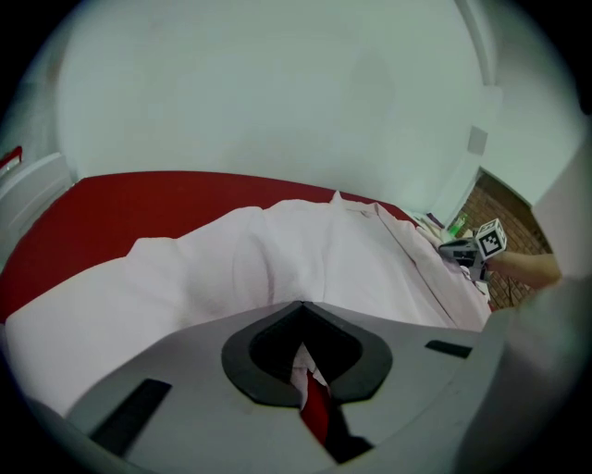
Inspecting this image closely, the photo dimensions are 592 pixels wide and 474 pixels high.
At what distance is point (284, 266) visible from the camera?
0.124m

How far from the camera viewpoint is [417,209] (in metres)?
0.790

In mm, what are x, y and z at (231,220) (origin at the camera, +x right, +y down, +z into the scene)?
(-78, -16, 153)

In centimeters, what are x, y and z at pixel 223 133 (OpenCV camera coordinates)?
(-16.1, -21.4, 23.9)

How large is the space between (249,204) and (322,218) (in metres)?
0.122

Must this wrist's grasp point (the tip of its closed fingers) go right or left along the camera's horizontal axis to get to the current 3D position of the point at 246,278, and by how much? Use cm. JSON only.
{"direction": "left", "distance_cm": 5.1}

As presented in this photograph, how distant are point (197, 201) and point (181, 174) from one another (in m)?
0.131

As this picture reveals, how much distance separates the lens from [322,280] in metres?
0.129

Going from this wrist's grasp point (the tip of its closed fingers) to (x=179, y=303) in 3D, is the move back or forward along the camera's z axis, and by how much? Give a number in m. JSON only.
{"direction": "back", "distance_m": 0.034}

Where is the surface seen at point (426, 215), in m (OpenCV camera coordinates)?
(1.022, -0.154, 0.889)

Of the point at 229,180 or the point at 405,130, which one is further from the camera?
the point at 405,130

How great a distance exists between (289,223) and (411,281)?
204 millimetres

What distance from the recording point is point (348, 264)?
0.160 meters

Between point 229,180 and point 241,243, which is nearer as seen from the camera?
point 241,243

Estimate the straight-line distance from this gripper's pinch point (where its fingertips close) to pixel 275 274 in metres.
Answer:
0.035

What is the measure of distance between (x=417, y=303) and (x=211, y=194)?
348 millimetres

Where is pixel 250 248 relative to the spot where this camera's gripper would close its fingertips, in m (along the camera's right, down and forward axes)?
(-0.055, -0.040, 0.020)

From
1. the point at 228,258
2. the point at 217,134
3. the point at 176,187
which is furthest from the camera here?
the point at 217,134

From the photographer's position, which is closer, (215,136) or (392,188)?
(215,136)

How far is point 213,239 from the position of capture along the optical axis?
12.9 cm

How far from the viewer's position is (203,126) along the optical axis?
0.211 meters

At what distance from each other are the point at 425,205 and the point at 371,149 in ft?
2.689

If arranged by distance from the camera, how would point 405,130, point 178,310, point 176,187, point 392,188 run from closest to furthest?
point 178,310 < point 176,187 < point 405,130 < point 392,188

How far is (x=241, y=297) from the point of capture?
0.309 ft

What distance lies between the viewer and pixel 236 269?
11.0cm

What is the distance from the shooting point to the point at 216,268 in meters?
0.107

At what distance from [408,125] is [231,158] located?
616 mm
